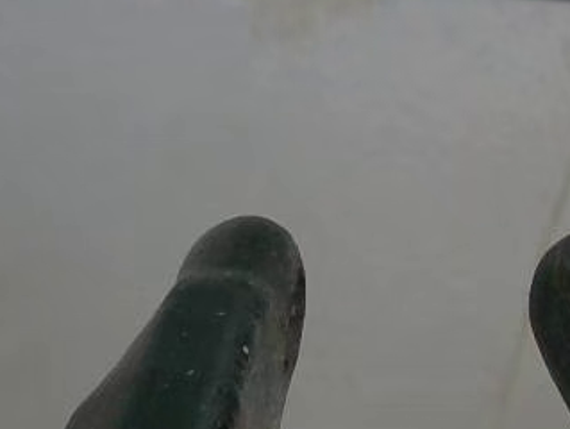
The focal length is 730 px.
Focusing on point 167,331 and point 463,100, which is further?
point 463,100

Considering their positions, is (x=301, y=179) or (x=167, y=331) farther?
(x=301, y=179)

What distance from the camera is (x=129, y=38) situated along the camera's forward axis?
0.422 m

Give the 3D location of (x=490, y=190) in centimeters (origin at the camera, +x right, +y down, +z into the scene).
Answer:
(14.9, -1.7, 51.2)

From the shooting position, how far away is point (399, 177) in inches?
19.52

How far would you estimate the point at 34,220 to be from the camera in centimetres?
48.2

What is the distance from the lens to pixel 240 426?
0.065m

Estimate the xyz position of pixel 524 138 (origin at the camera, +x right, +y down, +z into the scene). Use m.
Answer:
(0.168, -0.053, 0.490)

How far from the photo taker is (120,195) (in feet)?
1.567

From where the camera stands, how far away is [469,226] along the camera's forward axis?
0.526 m

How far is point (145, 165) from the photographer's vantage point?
46.7cm

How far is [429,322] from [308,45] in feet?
0.837

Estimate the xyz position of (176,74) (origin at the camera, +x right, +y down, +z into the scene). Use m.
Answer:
(-0.063, -0.083, 0.437)

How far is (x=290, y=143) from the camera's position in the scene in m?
0.470

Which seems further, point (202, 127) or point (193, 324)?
point (202, 127)

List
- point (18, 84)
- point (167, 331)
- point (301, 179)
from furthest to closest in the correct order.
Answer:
point (301, 179), point (18, 84), point (167, 331)

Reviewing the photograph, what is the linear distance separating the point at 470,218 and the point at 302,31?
193 mm

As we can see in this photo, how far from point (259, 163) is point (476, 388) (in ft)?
0.980

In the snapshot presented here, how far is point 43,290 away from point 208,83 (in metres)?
0.188

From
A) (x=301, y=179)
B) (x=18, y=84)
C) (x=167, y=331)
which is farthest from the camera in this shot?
(x=301, y=179)

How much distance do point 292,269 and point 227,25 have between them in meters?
0.349

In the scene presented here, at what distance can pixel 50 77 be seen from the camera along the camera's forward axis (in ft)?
1.417

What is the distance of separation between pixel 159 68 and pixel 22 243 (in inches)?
6.02
